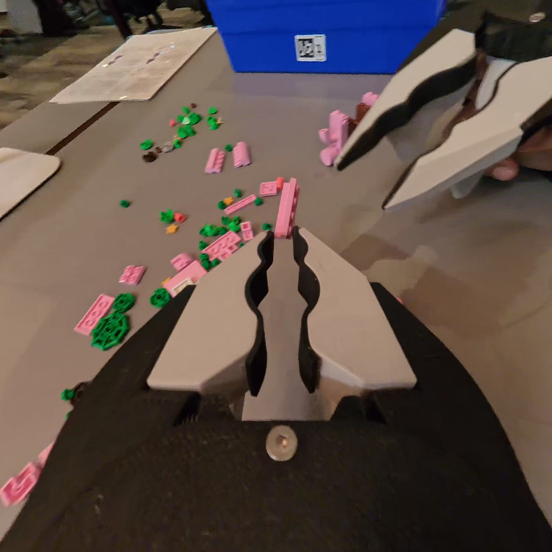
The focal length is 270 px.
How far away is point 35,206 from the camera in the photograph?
0.321 meters

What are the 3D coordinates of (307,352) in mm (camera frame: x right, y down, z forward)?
(9, 21, 76)

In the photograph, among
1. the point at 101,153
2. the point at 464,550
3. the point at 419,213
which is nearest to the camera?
the point at 464,550

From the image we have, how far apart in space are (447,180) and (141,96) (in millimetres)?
481

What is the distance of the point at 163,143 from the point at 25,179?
0.592 feet

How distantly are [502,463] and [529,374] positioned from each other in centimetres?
14.2

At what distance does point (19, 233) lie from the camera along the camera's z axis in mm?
299

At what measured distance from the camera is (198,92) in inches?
15.72

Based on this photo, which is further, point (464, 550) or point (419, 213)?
point (419, 213)

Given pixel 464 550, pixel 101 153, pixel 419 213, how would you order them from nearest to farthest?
pixel 464 550 < pixel 419 213 < pixel 101 153

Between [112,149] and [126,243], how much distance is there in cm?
18.2

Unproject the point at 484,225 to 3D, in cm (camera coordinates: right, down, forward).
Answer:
(16.3, -4.0, 20.0)

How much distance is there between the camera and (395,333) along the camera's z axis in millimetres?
77

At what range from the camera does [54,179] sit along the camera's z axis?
1.127ft

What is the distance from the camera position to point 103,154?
35.5 centimetres

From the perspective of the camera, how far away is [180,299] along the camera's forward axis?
0.298ft

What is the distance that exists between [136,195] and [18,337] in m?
0.163

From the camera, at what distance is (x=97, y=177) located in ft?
1.076

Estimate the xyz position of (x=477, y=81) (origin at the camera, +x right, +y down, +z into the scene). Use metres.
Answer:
(0.132, -0.127, 0.162)

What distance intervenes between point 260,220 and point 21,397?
0.218 meters

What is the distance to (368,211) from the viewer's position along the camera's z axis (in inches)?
8.97

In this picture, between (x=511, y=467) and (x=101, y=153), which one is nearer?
(x=511, y=467)
